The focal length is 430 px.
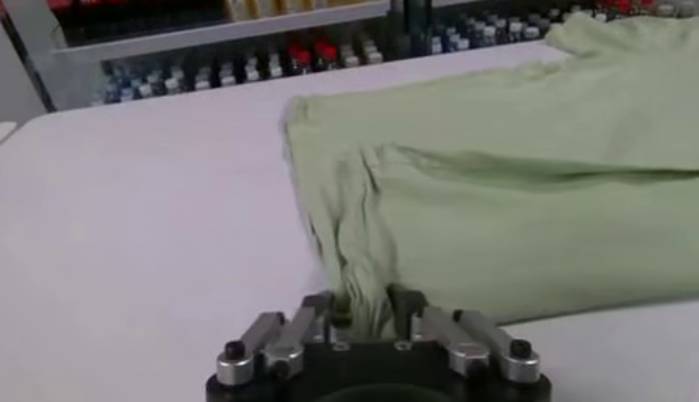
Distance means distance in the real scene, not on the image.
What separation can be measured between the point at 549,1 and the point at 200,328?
1.629 m

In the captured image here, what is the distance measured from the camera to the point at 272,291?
0.250 metres

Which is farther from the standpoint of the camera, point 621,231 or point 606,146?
point 606,146

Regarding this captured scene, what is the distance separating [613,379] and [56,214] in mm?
381

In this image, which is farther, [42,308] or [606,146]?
[606,146]

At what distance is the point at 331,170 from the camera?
0.334m

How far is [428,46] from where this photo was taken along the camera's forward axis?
118.2 cm

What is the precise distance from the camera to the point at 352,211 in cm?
28.7

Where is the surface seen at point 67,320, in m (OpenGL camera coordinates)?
(-0.164, -0.069, -0.245)

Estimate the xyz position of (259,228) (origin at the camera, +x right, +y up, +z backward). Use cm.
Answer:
(-6.2, -1.9, -29.8)

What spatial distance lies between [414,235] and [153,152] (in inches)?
10.71

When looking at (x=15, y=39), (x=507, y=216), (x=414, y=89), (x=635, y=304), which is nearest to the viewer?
(x=635, y=304)

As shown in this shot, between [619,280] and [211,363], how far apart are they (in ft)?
0.698

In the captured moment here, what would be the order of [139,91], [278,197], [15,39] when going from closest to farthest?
[278,197], [15,39], [139,91]

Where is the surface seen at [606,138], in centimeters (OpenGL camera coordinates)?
(20.7, 5.0, -35.2)

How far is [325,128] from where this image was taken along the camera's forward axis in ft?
1.283

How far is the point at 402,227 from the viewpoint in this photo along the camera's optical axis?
10.74 inches

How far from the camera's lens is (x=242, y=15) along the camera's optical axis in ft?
3.690

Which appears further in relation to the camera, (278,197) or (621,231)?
(278,197)

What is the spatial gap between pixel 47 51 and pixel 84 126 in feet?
2.739

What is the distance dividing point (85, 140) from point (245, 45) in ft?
3.390

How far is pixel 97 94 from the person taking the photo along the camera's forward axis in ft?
4.064

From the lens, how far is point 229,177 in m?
0.355
